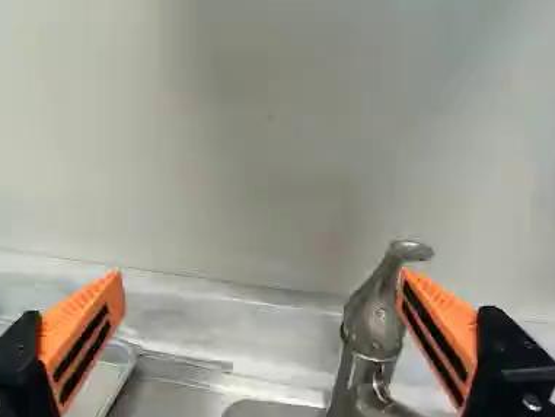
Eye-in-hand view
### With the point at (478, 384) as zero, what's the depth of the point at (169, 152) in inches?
8.9

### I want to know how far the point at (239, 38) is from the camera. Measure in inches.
11.2

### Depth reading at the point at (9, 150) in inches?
14.5

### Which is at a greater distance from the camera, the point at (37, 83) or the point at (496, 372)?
point at (37, 83)

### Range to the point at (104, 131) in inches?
13.5

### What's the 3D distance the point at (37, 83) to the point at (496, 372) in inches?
16.2

